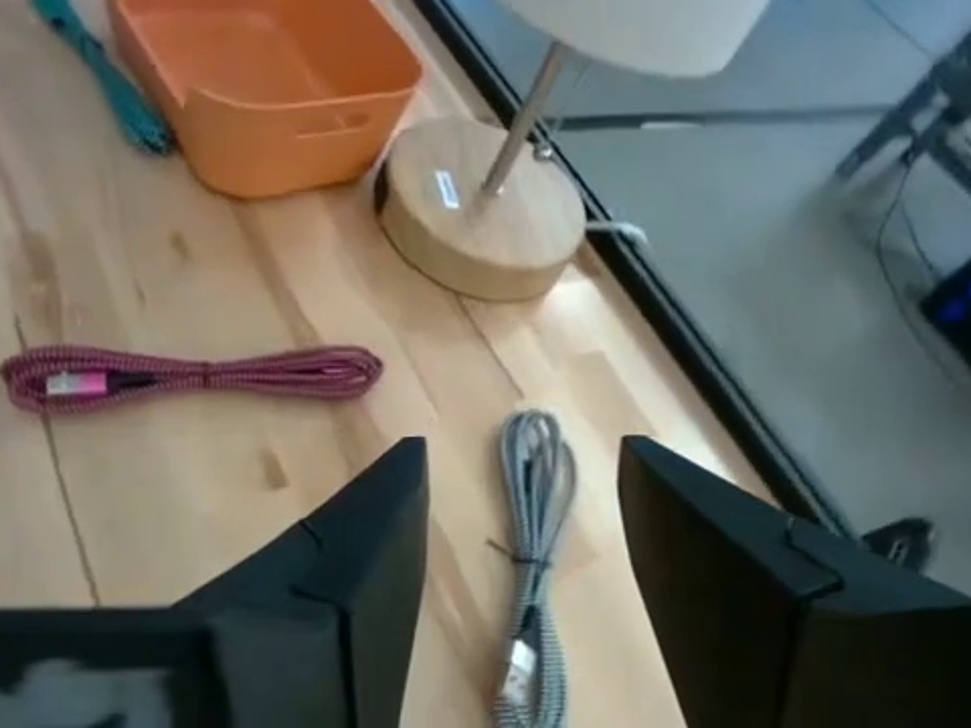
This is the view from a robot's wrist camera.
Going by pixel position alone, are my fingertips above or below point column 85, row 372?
The fingertips appear below point column 85, row 372 in the photo.
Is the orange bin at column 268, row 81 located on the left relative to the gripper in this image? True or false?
true
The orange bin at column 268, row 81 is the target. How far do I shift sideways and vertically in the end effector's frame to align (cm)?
The gripper should go 15.8 cm left and 7.6 cm up.
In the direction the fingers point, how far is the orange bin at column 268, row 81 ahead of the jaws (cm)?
Something like 40.2 cm.
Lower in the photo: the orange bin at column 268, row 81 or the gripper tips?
The gripper tips are lower in the photo.
